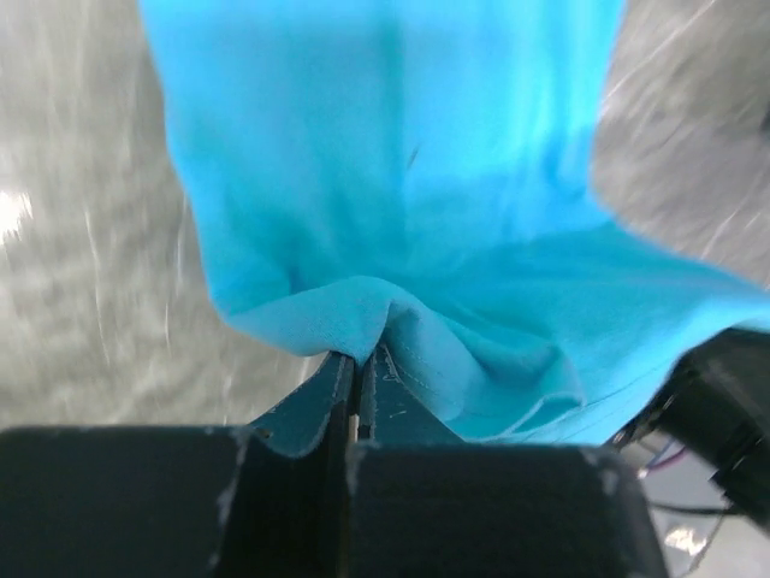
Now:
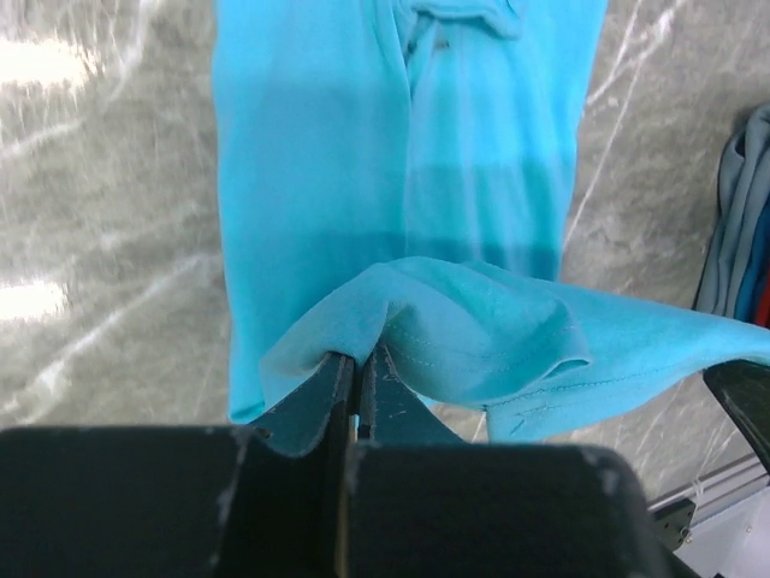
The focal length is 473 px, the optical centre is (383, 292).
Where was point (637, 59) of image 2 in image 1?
out of view
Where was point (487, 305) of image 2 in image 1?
moved
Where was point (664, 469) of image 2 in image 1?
hidden
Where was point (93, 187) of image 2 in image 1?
out of view
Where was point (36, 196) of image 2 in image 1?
out of view
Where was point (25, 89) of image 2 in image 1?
out of view
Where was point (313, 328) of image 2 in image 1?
moved
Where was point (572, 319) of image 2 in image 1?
moved
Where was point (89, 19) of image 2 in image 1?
out of view
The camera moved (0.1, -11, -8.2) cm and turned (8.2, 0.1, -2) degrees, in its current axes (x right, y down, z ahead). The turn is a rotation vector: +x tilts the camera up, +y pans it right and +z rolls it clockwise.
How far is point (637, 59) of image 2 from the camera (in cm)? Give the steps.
Match in image 1: out of view, so can't triangulate
Depth by eye ≈ 28.4 cm
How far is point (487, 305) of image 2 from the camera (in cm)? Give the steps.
Match in image 1: it moved, so can't triangulate
Depth by eye ≈ 16.0 cm
